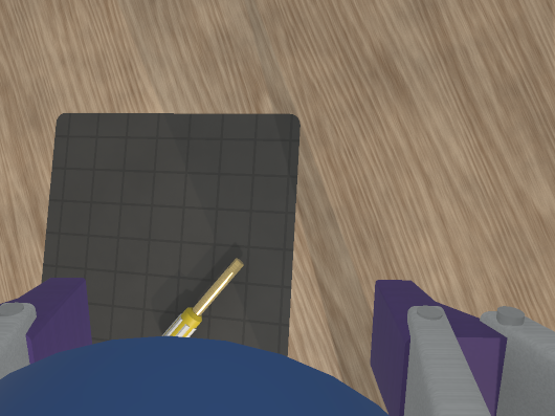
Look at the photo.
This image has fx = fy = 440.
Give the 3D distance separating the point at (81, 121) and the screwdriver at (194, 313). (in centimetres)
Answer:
Best guess: 20.6 centimeters.
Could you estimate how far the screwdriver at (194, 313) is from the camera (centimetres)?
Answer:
The depth is 35.6 centimeters.
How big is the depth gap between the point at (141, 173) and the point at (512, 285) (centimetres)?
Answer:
About 6.0 centimeters.
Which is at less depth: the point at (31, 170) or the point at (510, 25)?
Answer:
The point at (510, 25) is nearer the lens.
